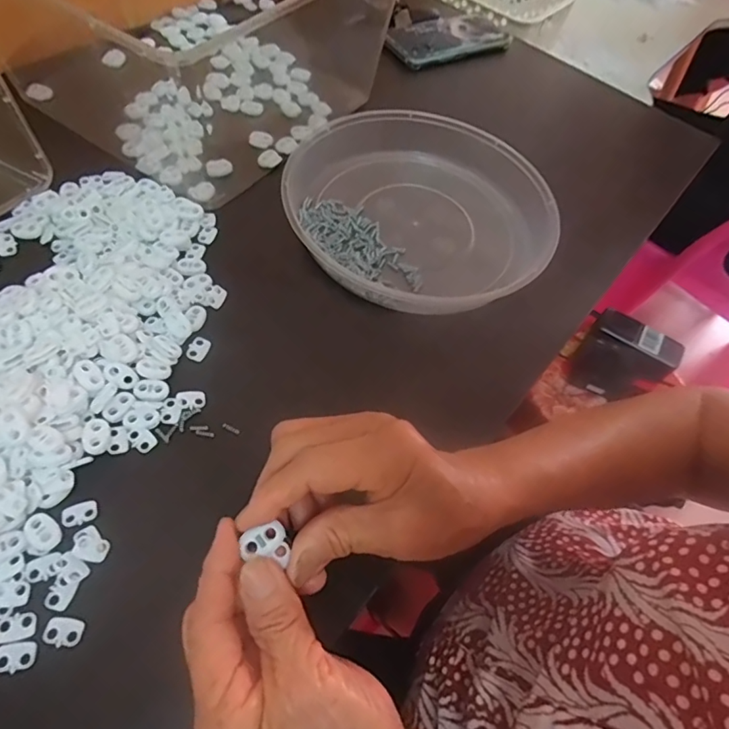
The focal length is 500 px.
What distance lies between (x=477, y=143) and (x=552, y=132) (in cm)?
26.9

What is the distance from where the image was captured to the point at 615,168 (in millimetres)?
658

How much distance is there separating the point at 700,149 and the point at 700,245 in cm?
32.2

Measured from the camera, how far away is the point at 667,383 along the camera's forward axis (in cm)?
74.0

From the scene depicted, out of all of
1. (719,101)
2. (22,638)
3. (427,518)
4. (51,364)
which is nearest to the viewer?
(427,518)

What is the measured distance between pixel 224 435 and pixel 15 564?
0.130m

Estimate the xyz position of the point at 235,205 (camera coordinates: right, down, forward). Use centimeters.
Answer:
(-11.6, -14.3, 45.0)

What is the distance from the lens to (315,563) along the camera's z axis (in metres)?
0.228

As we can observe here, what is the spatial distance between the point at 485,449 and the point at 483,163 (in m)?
0.331

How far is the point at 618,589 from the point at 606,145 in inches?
23.28

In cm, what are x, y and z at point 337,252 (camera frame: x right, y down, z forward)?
(-2.3, -9.4, 42.0)

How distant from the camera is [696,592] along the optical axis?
0.234 meters

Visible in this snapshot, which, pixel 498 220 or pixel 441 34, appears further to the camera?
pixel 441 34

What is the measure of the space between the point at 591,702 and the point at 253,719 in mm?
161

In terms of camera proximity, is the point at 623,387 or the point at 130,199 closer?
the point at 130,199

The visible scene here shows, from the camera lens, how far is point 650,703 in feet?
0.703

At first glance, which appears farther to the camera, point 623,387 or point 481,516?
point 623,387

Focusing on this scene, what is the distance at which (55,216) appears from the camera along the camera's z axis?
0.406 metres

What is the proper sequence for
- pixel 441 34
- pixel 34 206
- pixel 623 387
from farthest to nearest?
pixel 623 387
pixel 441 34
pixel 34 206

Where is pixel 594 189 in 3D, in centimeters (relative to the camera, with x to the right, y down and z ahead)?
(31.8, -24.1, 68.8)

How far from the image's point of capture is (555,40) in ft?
2.823

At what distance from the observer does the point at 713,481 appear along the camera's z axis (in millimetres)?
315

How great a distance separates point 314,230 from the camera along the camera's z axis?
431mm
